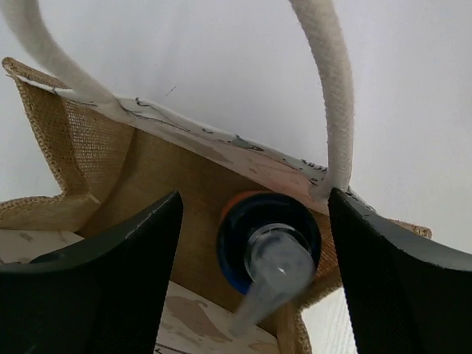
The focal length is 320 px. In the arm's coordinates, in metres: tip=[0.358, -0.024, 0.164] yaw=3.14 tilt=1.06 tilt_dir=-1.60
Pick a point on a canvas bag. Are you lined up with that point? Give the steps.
Canvas bag: at (112, 168)
Spot straight below the gripper: (249, 207)
Error right in the image: about -0.100 m
Error up in the image: about 0.027 m
Image right, in the arm's axes = (cos(yaw), sin(yaw)) = (cos(3.14), sin(3.14)) = (-1.000, 0.002)
Image up, in the arm's axes = (-sin(yaw), cos(yaw)) = (-0.002, -1.000)
Move = error right * image right + error up * image up = -0.100 * (-1.000, 0.002) + 0.027 * (-0.002, -1.000) = (0.100, -0.027) m
New position = tip + move = (0.358, -0.024) + (0.100, -0.027) = (0.458, -0.051) m
Length of the move = sqrt(0.100^2 + (-0.027)^2) = 0.104 m
Lined up (within 0.02 m)? 0.104 >= 0.02, so no
